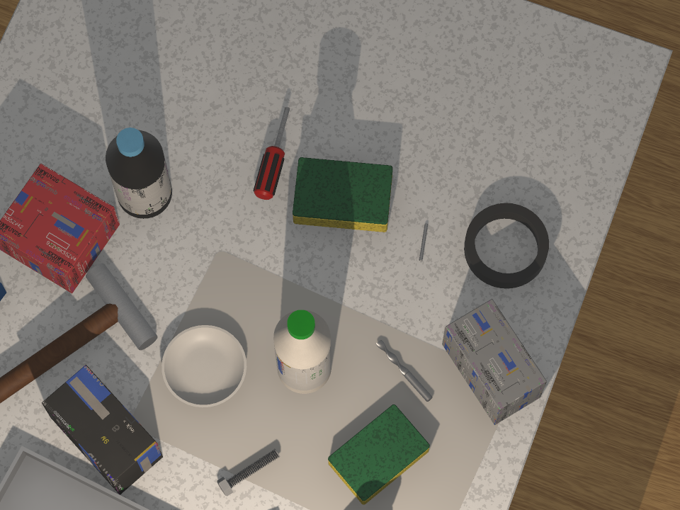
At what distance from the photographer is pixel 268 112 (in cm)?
241.2

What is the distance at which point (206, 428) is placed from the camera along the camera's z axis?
2.291m

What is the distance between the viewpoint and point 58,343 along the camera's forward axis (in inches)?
90.41

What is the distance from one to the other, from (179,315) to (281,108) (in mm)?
288

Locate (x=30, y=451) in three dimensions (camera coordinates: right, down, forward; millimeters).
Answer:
(-352, 223, 2256)

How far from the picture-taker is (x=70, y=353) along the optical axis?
2.304 metres

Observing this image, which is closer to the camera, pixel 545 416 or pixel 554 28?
pixel 554 28

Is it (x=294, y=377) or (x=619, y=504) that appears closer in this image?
(x=294, y=377)

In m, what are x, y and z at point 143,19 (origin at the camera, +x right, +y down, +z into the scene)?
(-0.243, -0.291, 2.450)

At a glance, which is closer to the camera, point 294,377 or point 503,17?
point 294,377

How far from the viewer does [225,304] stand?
2.337 meters

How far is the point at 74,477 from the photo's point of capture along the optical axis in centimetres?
226.0

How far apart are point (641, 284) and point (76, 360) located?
1099 millimetres

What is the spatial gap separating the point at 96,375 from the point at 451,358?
41.4 cm

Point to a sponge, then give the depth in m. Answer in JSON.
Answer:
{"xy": [378, 454], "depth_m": 2.252}

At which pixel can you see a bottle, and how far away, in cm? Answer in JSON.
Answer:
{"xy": [139, 173], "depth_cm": 224.5}

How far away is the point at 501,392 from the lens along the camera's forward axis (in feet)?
7.295

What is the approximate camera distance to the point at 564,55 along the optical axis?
2.434m

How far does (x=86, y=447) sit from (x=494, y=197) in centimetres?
57.2
